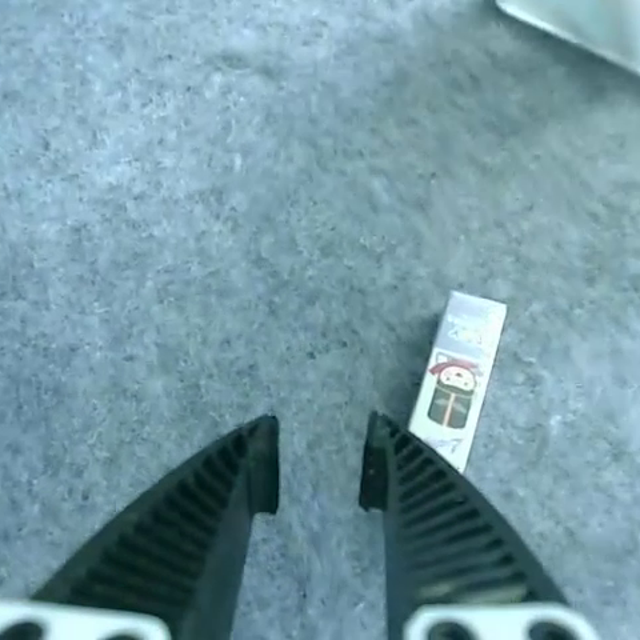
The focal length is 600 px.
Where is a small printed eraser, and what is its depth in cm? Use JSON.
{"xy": [446, 416], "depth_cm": 15.0}
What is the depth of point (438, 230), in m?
0.187
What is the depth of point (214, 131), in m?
0.204
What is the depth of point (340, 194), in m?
0.193
